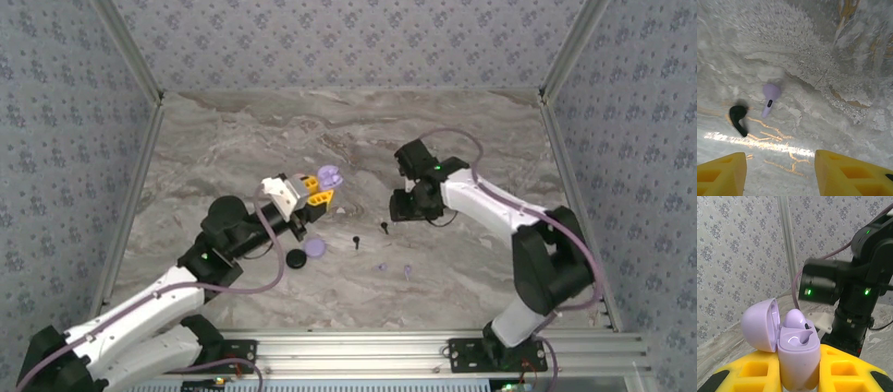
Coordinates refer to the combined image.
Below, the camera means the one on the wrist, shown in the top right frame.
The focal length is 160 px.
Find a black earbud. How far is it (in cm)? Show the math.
Pixel: (738, 117)
Opposite edges: (738, 104), (738, 131)
Span in the image = 131 − 104 = 27 px
True span ≈ 2.6 cm
Distance = focal length × true span ÷ span in the image = 160 × 2.6 ÷ 27 = 15.4 cm
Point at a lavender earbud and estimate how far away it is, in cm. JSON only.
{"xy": [769, 97], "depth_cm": 14.4}
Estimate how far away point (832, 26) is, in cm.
13.2
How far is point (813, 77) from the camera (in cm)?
14.2
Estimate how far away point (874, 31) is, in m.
0.128
